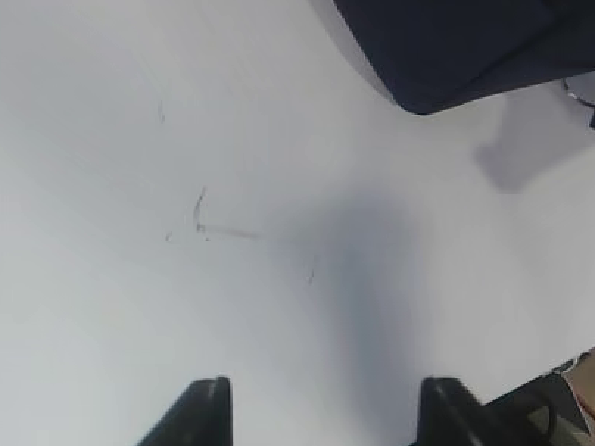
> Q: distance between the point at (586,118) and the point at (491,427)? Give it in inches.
13.5 inches.
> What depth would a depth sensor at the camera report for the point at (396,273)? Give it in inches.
14.9 inches.
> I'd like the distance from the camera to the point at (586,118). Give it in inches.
15.8 inches.
